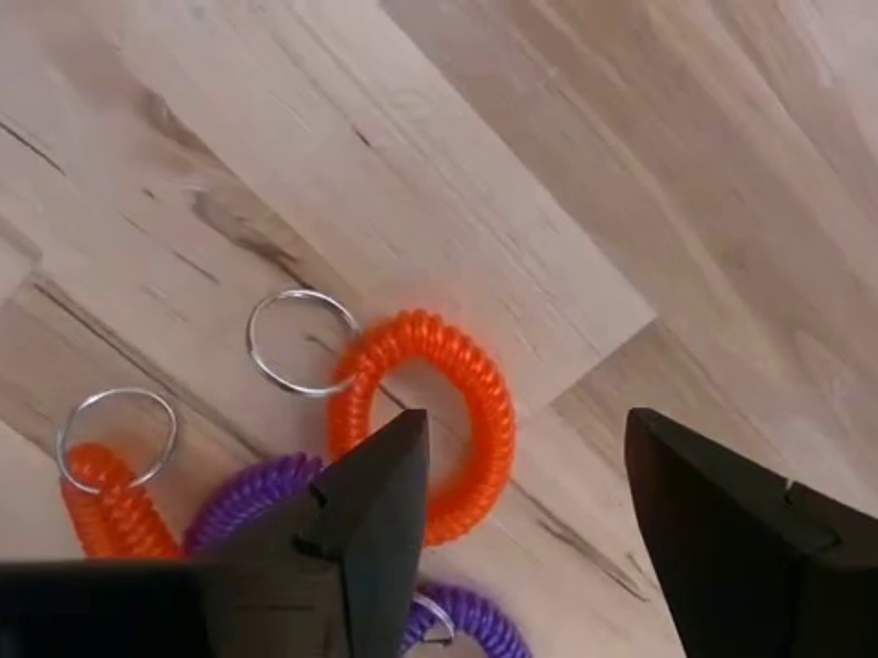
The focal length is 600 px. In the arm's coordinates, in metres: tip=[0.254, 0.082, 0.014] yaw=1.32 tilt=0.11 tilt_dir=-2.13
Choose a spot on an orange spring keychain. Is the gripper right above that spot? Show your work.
Orange spring keychain: pixel (117, 523)
Spot straight below the gripper: (538, 378)
Offset right in the picture ≈ -0.097 m
Offset up in the picture ≈ -0.034 m
Picture right, in the arm's axes = (cos(yaw), sin(yaw)) = (cos(1.32), sin(1.32)) = (0.248, 0.969)
Picture up, in the arm's axes = (-sin(yaw), cos(yaw)) = (-0.969, 0.248)
Move = offset right × picture right + offset up × picture up = -0.097 × (0.248, 0.969) + (-0.034) × (-0.969, 0.248) = (0.009, -0.102) m
Target = tip + move = (0.254, 0.082) + (0.009, -0.102) = (0.263, -0.020) m
Distance to move = √(0.009² + (-0.102)²) = 0.102 m
Lined up (within 0.02 m)? 0.102 ≥ 0.02, so no
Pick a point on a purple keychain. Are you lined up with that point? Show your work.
Purple keychain: pixel (447, 605)
Spot straight below the gripper: (538, 378)
Offset right in the picture ≈ -0.021 m
Offset up in the picture ≈ -0.061 m
Picture right, in the arm's axes = (cos(yaw), sin(yaw)) = (cos(1.32), sin(1.32)) = (0.248, 0.969)
Picture up, in the arm's axes = (-sin(yaw), cos(yaw)) = (-0.969, 0.248)
Move = offset right × picture right + offset up × picture up = -0.021 × (0.248, 0.969) + (-0.061) × (-0.969, 0.248) = (0.054, -0.035) m
Target = tip + move = (0.254, 0.082) + (0.054, -0.035) = (0.308, 0.047) m
Distance to move = √(0.054² + (-0.035)²) = 0.064 m
Lined up (within 0.02 m)? 0.064 ≥ 0.02, so no
